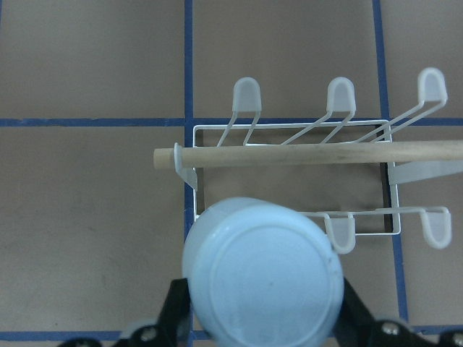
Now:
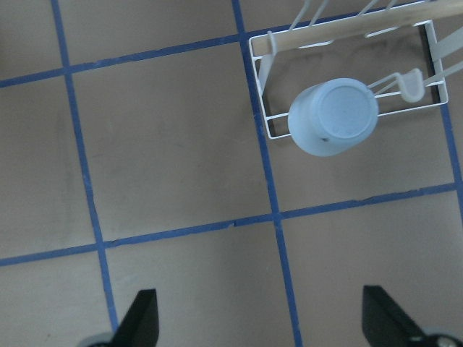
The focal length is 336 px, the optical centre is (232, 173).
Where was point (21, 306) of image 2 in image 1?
out of view
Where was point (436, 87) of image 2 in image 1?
[390, 215]
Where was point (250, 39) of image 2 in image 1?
[195, 127]
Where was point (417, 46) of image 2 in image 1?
[374, 165]
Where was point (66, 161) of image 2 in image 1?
out of view
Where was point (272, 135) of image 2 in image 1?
hidden
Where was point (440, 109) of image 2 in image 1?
[392, 239]
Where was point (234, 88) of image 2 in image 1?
[169, 176]
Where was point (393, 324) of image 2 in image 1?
on the gripper
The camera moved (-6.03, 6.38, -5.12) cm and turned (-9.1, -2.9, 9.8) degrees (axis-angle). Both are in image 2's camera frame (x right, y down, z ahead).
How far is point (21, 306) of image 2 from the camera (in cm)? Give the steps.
In image 1: out of view, so can't triangulate
Depth by eye ~ 45.7 cm
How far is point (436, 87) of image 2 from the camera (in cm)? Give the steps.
In image 1: (390, 215)
Lens distortion: small
Corrected for the turn = (390, 215) rotated by (9.1, 2.9, -9.8) degrees = (412, 132)
Shift in y = 132 - 87 = 45 px
Pixels from centre = 132 - 173 = -41 px
Depth = (focal length * move down - pixels from centre * move ahead) / shift = (336 * 6.38 - (-41) * (-5.12)) / 45 = (2143.68 - 209.92) / 45 = 1933.76 / 45 = 43.0 cm
